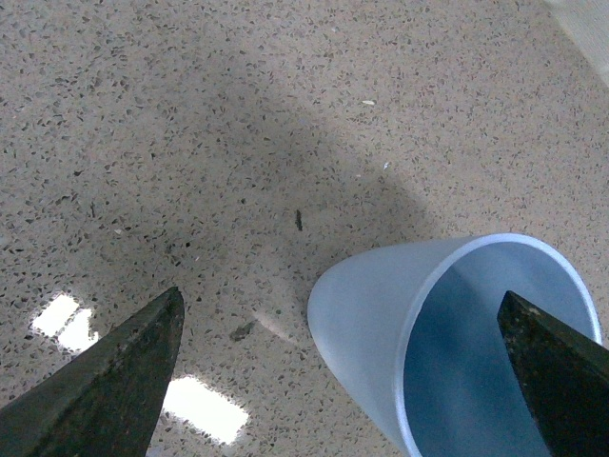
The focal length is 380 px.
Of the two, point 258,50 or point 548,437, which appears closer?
point 548,437

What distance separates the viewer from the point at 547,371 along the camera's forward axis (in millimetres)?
84

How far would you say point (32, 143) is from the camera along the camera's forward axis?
157mm

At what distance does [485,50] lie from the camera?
254 millimetres

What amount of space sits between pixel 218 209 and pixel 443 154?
0.469 feet

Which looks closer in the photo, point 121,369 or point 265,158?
point 121,369

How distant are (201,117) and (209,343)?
10.8 centimetres

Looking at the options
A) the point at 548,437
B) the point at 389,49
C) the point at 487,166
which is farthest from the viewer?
the point at 487,166

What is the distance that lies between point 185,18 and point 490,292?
186 millimetres

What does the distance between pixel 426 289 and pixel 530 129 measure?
230 millimetres

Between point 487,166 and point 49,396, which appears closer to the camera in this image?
point 49,396

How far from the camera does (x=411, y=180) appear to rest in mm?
225

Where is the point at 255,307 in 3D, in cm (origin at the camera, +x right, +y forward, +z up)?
(-2.4, 18.7, -3.6)

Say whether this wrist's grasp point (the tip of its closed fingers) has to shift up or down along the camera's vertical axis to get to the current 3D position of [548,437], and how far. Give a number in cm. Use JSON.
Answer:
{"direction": "down", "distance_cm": 2.5}

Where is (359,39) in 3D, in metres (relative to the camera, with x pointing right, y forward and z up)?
(0.032, 0.218, 0.113)

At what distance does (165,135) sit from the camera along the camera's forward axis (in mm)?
176

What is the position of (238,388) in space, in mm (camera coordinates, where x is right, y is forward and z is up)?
(-31, 182, -74)

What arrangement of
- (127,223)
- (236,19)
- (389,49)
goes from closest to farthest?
(127,223) < (236,19) < (389,49)

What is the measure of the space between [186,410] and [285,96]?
16.2 centimetres

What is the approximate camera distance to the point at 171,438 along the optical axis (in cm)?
17.0

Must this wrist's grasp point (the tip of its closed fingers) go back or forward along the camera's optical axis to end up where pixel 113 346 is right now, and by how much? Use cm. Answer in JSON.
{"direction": "back", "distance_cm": 2.6}

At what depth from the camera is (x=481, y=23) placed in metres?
0.255

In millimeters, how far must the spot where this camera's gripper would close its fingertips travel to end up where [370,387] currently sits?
26

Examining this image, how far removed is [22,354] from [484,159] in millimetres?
269

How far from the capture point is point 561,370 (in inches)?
3.14

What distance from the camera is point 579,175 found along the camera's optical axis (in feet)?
0.922

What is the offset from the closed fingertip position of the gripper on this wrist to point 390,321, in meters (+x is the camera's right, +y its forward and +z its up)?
(0.015, 0.001, -0.002)
